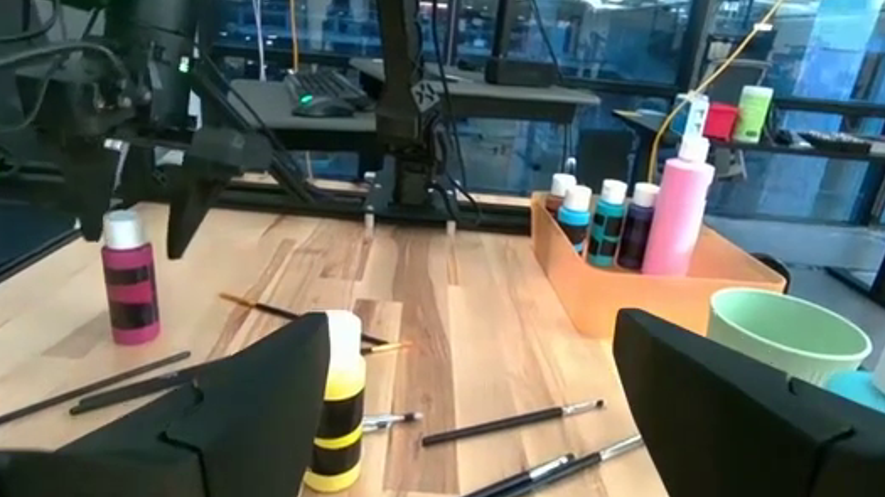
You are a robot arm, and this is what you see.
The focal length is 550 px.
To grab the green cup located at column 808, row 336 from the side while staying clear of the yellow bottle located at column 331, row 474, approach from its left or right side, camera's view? Right.
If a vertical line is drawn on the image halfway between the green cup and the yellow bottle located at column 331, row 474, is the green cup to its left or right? Right.
